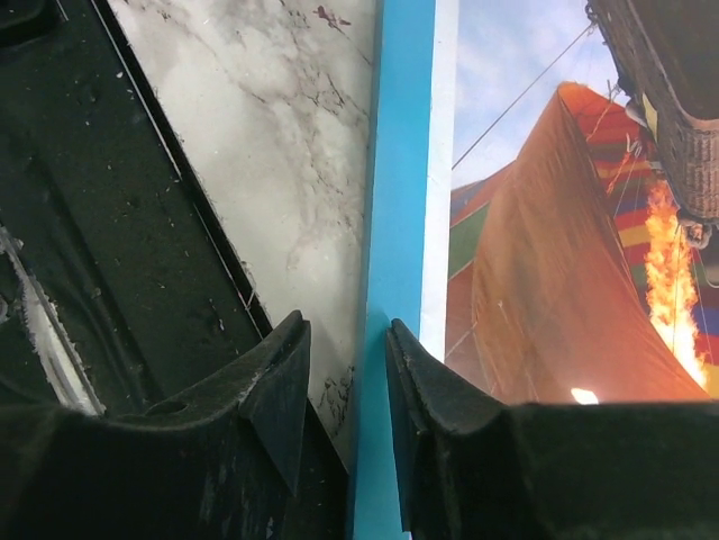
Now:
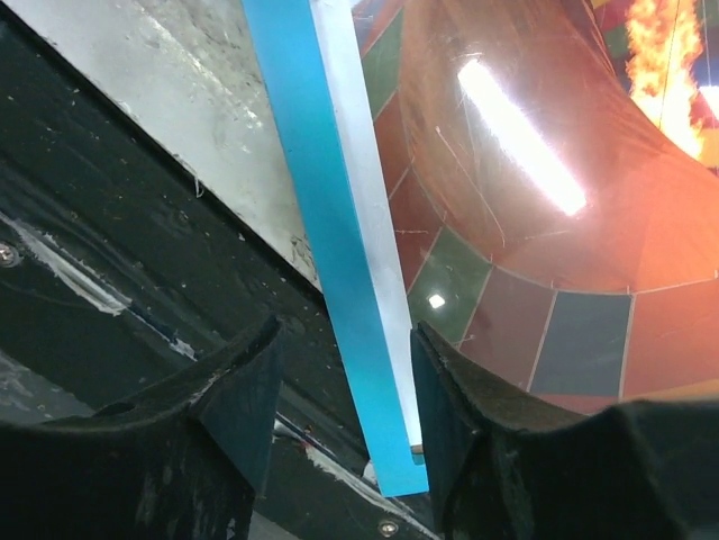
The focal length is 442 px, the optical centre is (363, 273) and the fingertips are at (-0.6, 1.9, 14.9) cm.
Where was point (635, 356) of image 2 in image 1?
out of view
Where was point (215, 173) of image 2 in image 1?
[274, 291]
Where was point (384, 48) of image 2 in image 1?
[469, 226]
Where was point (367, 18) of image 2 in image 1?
[462, 201]
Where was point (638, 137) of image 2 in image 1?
[657, 357]
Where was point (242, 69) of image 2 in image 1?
[338, 210]
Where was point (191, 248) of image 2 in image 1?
[211, 363]
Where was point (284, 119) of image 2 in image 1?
[380, 249]
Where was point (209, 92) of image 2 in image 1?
[301, 219]
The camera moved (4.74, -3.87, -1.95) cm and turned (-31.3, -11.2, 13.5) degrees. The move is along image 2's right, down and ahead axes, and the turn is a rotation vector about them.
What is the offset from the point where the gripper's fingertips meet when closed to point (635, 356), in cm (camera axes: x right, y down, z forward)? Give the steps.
Same point in image 1: out of view, so can't triangulate
Depth ≈ 19.7 cm
Right of the camera ≈ 12.3 cm
Down from the camera ≈ 3.7 cm
From the fingertips = (right, down, depth) − fingertips = (12.3, 3.7, 19.7) − (-0.6, 1.9, 14.9) = (12.9, 1.8, 4.8) cm
Would the fingertips close on that exact spot? no
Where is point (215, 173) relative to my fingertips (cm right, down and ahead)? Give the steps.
Same point in image 1: (274, 291)
Lens distortion: small
With the camera's turn undone = (274, 291) rotated by (31.3, 11.2, -13.5) degrees = (334, 46)
Parallax in y = 46 − 173 = -127 px
Pixels from centre = 46 − 273 = -227 px
Depth = (focal length × move down − pixels from centre × move ahead) / parallax = (442 × (-3.87) − (-227) × (-1.95)) / (-127) = (-1710.54 − 442.65) / (-127) = -2153.19 / (-127) = 17.0 cm
Right of the camera = (x − centre x) × depth / focal length = (215 − 363) × 17.0 / 442 = -5.7 cm
Down from the camera = (y − centre y) × depth / focal length = (173 − 273) × 17.0 / 442 = -3.8 cm
From the fingertips = (right, down, depth) − fingertips = (-5.7, -3.8, 17.0) − (-0.6, 1.9, 14.9) = (-5.1, -5.7, 2.1) cm
Would the fingertips close on that exact spot? no
